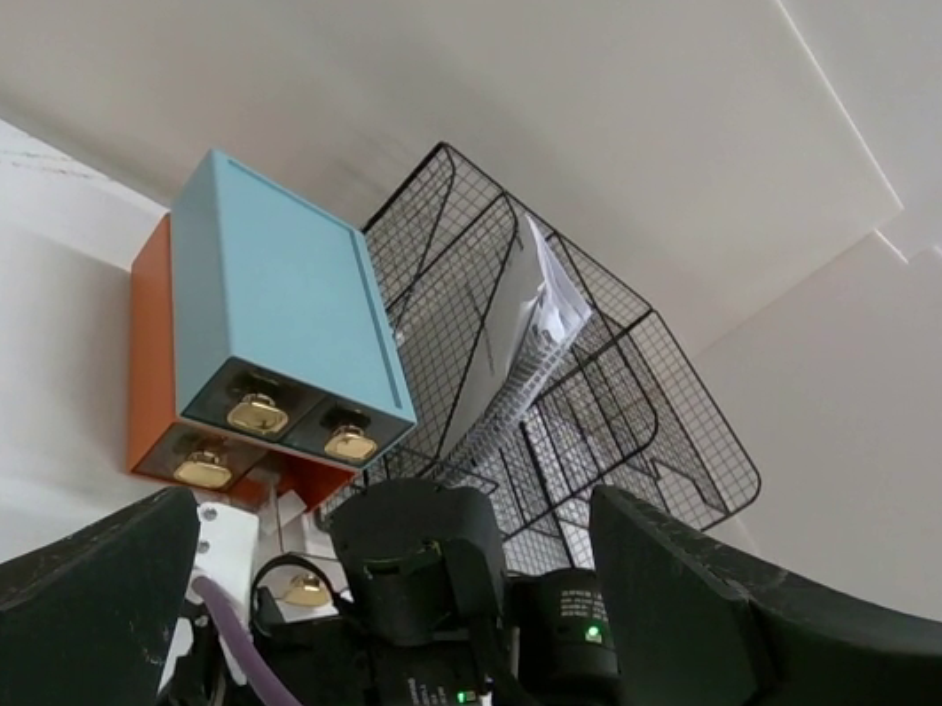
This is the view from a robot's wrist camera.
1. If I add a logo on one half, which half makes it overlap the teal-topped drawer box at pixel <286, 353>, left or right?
left
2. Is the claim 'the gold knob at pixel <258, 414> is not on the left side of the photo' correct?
no
